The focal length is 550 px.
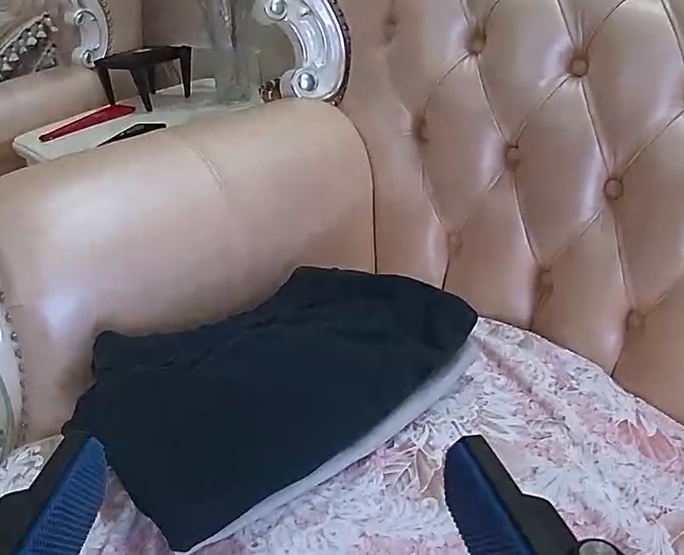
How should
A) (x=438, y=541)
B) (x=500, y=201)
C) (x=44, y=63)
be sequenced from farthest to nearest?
1. (x=44, y=63)
2. (x=500, y=201)
3. (x=438, y=541)

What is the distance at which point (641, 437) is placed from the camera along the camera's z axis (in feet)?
1.562

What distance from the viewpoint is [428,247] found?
67.4 cm

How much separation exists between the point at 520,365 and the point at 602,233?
0.539 ft

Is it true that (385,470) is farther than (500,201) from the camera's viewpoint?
No

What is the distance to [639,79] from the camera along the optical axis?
469 millimetres

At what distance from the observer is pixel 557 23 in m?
0.509

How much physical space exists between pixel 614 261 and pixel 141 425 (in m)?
0.486

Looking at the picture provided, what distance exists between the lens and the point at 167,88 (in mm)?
1171

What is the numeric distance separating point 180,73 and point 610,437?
114.2 cm

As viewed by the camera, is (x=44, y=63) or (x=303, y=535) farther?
(x=44, y=63)

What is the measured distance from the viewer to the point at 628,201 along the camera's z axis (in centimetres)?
50.4

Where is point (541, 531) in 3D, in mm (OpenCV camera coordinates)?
(35, 42, 81)

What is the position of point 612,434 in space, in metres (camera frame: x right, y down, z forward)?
(0.269, 0.150, 0.476)

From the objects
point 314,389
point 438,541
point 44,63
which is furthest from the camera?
point 44,63

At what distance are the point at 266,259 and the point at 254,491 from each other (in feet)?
0.970

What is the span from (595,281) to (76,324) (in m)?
0.540

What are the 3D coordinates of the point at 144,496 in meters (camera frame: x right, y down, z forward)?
(-0.139, 0.158, 0.354)

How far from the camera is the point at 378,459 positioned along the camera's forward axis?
435mm

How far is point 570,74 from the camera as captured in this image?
514mm

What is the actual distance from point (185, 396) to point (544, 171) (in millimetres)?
428

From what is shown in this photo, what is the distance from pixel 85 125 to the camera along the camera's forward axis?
3.461 feet

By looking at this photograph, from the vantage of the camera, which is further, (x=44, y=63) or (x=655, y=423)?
(x=44, y=63)
